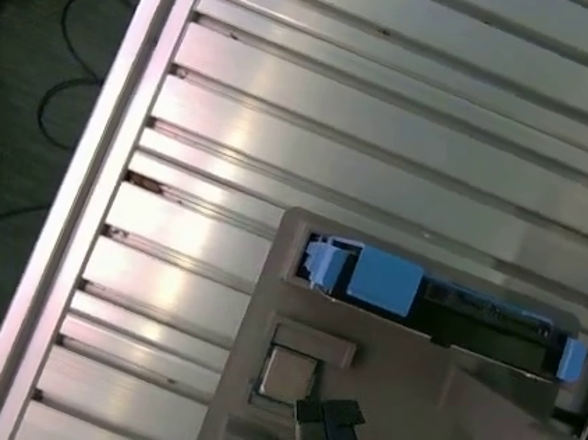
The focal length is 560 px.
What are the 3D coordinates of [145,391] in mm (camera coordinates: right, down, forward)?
(-100, 116, 373)

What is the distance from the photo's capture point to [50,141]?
119.9 cm

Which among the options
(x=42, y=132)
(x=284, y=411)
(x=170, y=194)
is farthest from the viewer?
(x=42, y=132)

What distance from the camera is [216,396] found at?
0.366 m

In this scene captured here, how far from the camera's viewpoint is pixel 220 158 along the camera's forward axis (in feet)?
1.248

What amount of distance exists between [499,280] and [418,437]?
120 mm

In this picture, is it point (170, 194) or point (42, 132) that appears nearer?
point (170, 194)

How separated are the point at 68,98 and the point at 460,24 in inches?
40.44

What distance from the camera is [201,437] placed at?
36.5cm

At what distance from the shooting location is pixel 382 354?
1.216ft

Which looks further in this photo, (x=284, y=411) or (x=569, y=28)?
(x=569, y=28)

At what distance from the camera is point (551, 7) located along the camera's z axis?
391 millimetres

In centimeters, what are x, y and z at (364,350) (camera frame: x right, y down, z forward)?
(4.7, 8.7, 37.0)

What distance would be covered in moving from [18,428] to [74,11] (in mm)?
1077

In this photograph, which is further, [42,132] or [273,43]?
[42,132]

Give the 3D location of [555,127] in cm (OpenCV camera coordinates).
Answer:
(18.4, -6.5, 38.9)

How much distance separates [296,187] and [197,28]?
13.0 cm

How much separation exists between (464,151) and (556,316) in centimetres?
12.9

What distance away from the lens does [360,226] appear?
1.248 feet

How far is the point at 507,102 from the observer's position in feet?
1.274

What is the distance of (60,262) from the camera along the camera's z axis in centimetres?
37.9

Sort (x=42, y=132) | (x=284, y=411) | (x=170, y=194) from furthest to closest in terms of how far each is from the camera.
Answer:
1. (x=42, y=132)
2. (x=170, y=194)
3. (x=284, y=411)
